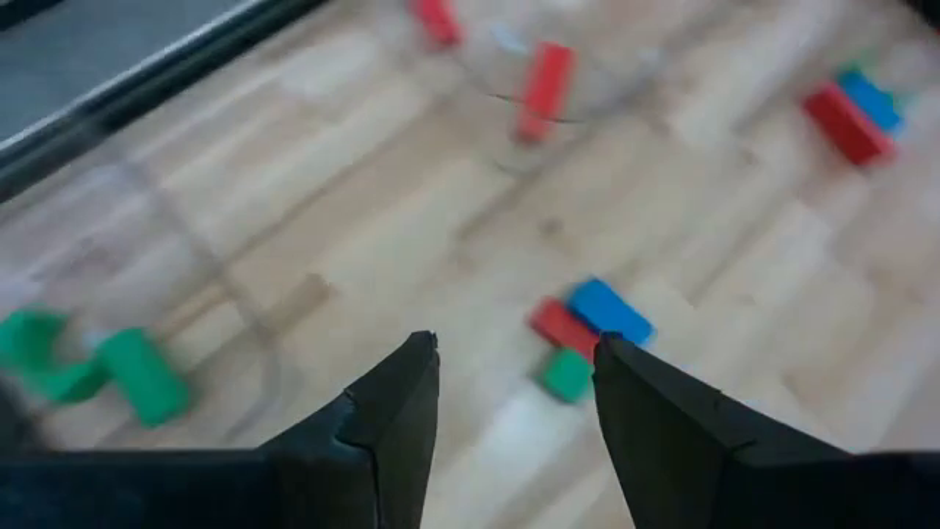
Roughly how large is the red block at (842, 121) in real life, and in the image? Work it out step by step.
Actual size ≈ 8.0 cm
Opposite edges: (816, 94), (879, 159)
Size in the image = √((879 − 816)² + (159 − 94)²) = 91 px
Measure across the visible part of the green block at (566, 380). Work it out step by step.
Actual size ≈ 3.3 cm
Opposite edges: (555, 396), (582, 358)
Size in the image = √((582 − 555)² + (396 − 358)²) = 47 px
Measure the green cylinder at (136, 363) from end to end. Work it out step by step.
Actual size ≈ 6.3 cm
Opposite edges: (116, 334), (173, 416)
Size in the image = √((173 − 116)² + (416 − 334)²) = 100 px
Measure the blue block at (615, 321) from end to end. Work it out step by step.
Actual size ≈ 6.3 cm
Opposite edges: (577, 287), (641, 345)
Size in the image = √((641 − 577)² + (345 − 287)²) = 86 px
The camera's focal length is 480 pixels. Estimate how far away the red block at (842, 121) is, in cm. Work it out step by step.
Distance from the camera = focal length × actual size ÷ size in the image = 480 × 8.0 ÷ 91 = 42.2 cm
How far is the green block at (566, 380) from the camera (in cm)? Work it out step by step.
Distance from the camera = focal length × actual size ÷ size in the image = 480 × 3.3 ÷ 47 = 33.7 cm
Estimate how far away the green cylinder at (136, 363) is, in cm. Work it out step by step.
Distance from the camera = focal length × actual size ÷ size in the image = 480 × 6.3 ÷ 100 = 30.2 cm
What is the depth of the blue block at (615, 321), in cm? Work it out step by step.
Distance from the camera = focal length × actual size ÷ size in the image = 480 × 6.3 ÷ 86 = 35.2 cm
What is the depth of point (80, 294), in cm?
33.1
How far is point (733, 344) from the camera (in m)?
0.385
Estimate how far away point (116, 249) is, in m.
0.342
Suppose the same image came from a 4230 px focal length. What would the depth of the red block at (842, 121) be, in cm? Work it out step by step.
Distance from the camera = focal length × actual size ÷ size in the image = 4230 × 8.0 ÷ 91 = 371.9 cm
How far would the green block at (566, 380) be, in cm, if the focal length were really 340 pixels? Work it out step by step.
Distance from the camera = focal length × actual size ÷ size in the image = 340 × 3.3 ÷ 47 = 23.9 cm
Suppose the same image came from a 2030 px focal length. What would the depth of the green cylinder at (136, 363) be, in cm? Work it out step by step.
Distance from the camera = focal length × actual size ÷ size in the image = 2030 × 6.3 ÷ 100 = 127.9 cm
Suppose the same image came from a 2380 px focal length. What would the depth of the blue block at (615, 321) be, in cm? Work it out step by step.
Distance from the camera = focal length × actual size ÷ size in the image = 2380 × 6.3 ÷ 86 = 174.3 cm
